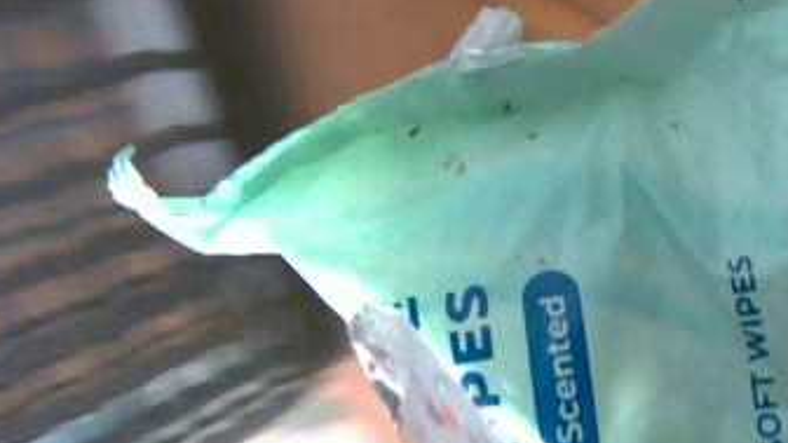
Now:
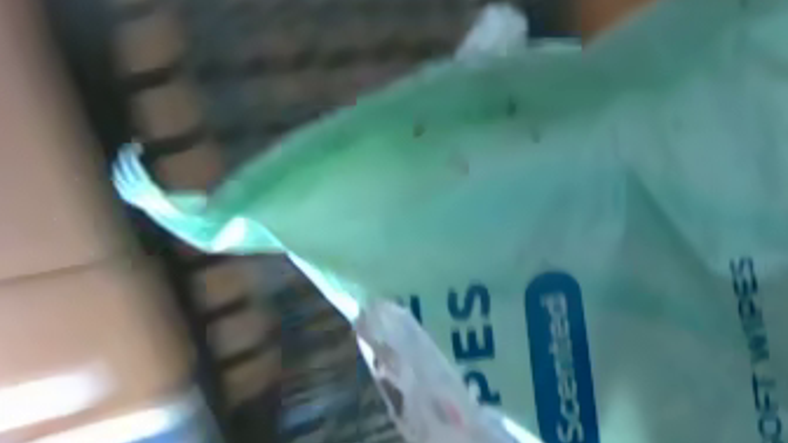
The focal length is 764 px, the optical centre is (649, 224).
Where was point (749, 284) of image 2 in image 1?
moved
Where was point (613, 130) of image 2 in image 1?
moved
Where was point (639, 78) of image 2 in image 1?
moved
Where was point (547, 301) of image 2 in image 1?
moved
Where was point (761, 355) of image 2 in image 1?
moved
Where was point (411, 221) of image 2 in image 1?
moved
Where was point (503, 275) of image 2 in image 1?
moved
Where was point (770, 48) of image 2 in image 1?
moved
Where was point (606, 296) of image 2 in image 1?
moved
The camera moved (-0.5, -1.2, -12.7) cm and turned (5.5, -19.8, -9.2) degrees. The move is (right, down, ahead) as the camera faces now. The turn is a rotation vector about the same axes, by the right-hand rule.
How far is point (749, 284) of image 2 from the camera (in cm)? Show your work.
Match in image 1: it moved, so can't triangulate
Depth ≈ 7.5 cm
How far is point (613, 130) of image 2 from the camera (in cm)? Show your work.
Match in image 1: it moved, so can't triangulate
Depth ≈ 8.1 cm
